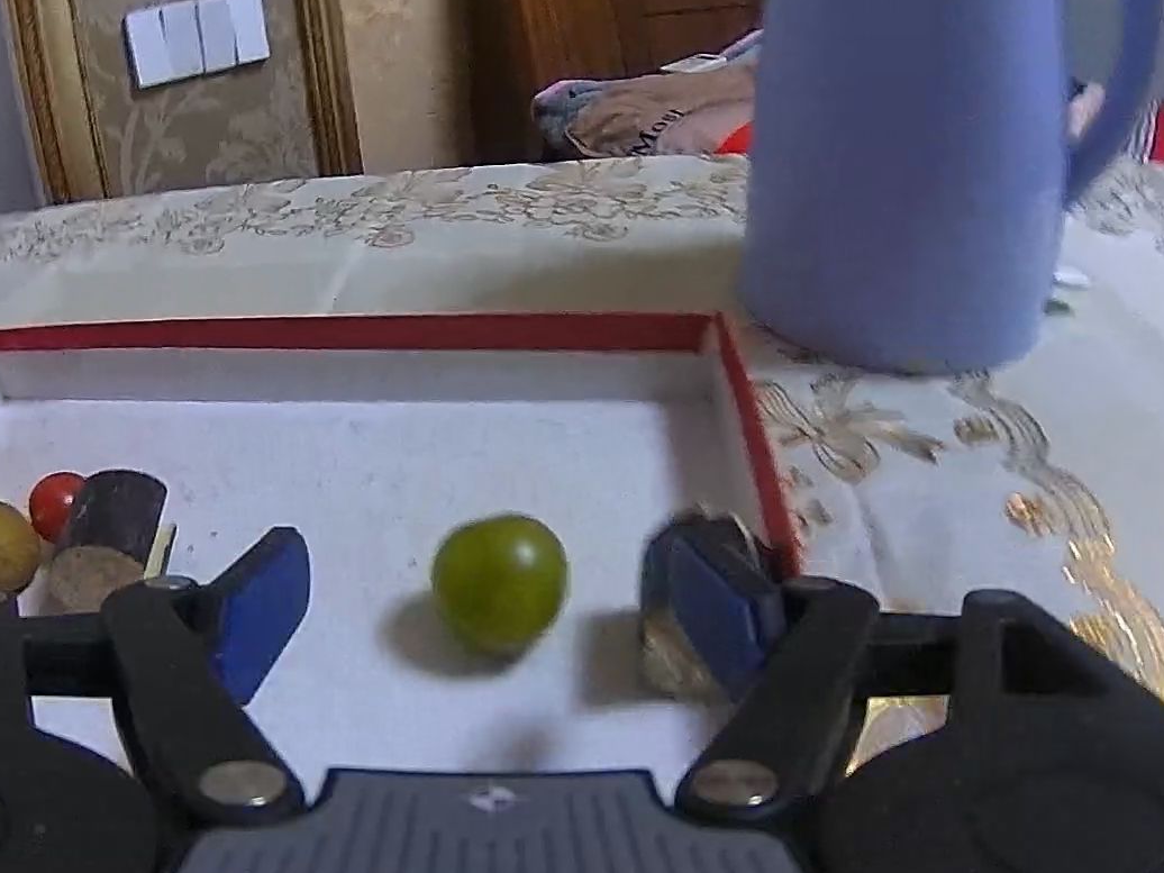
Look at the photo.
### In a Cartesian frame with y pointing up over the image, would subtracting the y of the tall blue kettle from the y of the green fruit located at <497, 572> give a negative or positive number?
Negative

### Treating the picture as a map oriented with south at the top, which is further south: the tall blue kettle or the green fruit located at <497, 572>?
The tall blue kettle

### From a fixed spot the same distance from both, which of the green fruit located at <497, 572> or the tall blue kettle would need less zoom to fill the frame?
The tall blue kettle

### If a divider is placed between the green fruit located at <497, 572> and the tall blue kettle, on which side of it in the image does the green fruit located at <497, 572> end up, right or left?
Left

### If this photo were turned upside down, would the tall blue kettle show up to the right or left of the green fruit located at <497, 572>?
Left

### If only a small saucer is free to put one down on, which would fit on it less easily, the green fruit located at <497, 572> or the tall blue kettle?
The tall blue kettle

